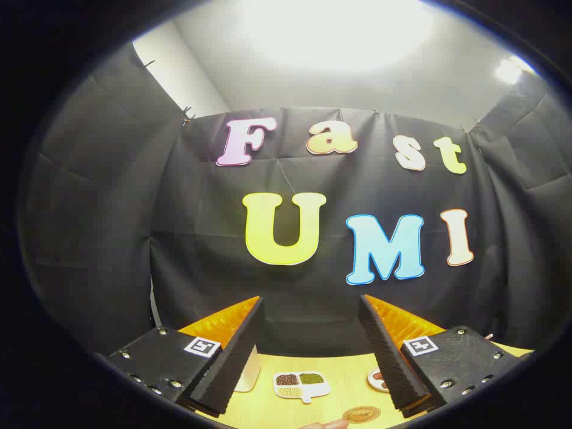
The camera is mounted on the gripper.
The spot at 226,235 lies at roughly 721mm from the camera.
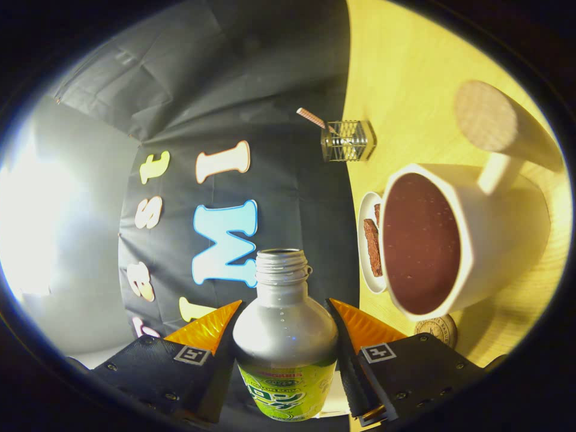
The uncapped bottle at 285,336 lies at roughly 79mm from the camera.
